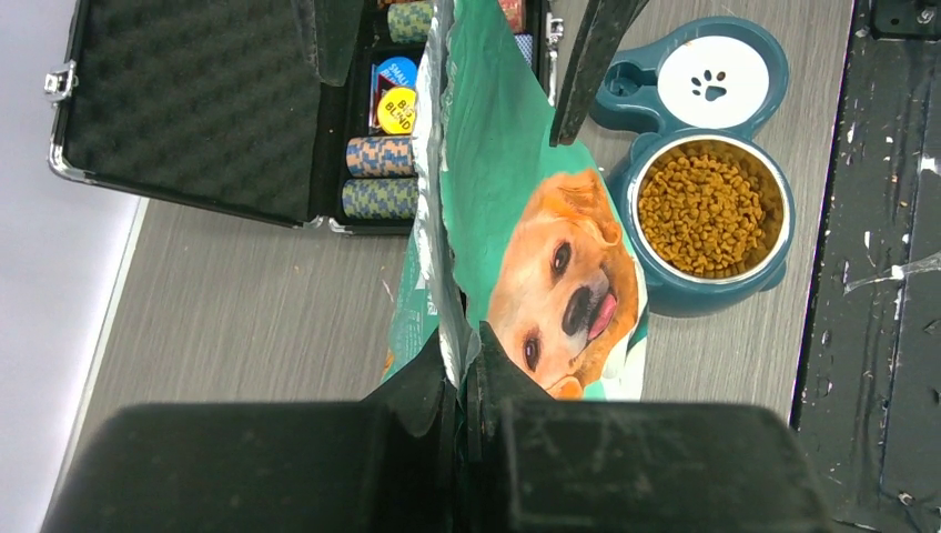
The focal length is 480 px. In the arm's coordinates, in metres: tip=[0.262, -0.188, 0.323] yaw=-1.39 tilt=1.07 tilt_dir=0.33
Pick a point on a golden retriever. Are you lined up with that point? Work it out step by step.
Golden retriever: pixel (563, 299)
Where the gripper would land, going straight down: (548, 344)
Error right in the image ≈ 0.030 m
Error up in the image ≈ 0.013 m
Image right, in the arm's axes = (cos(yaw), sin(yaw)) = (cos(-1.39), sin(-1.39)) = (0.180, -0.984)
Image up, in the arm's axes = (-sin(yaw), cos(yaw)) = (0.984, 0.180)
Move = error right × image right + error up × image up = 0.030 × (0.180, -0.984) + 0.013 × (0.984, 0.180) = (0.018, -0.027) m
Goal = tip + move = (0.262, -0.188) + (0.018, -0.027) = (0.280, -0.215) m
Distance to move = √(0.018² + (-0.027)²) = 0.032 m
Lined up (within 0.02 m)? 0.032 ≥ 0.02, so no
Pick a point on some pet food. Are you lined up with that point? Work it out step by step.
Pet food: pixel (700, 211)
Where the gripper would land, going straight down: (548, 344)
Error right in the image ≈ 0.128 m
Error up in the image ≈ 0.103 m
Image right, in the arm's axes = (cos(yaw), sin(yaw)) = (cos(-1.39), sin(-1.39)) = (0.180, -0.984)
Image up, in the arm's axes = (-sin(yaw), cos(yaw)) = (0.984, 0.180)
Move = error right × image right + error up × image up = 0.128 × (0.180, -0.984) + 0.103 × (0.984, 0.180) = (0.124, -0.107) m
Goal = tip + move = (0.262, -0.188) + (0.124, -0.107) = (0.386, -0.295) m
Distance to move = √(0.124² + (-0.107)²) = 0.164 m
Lined up (within 0.02 m)? 0.164 ≥ 0.02, so no
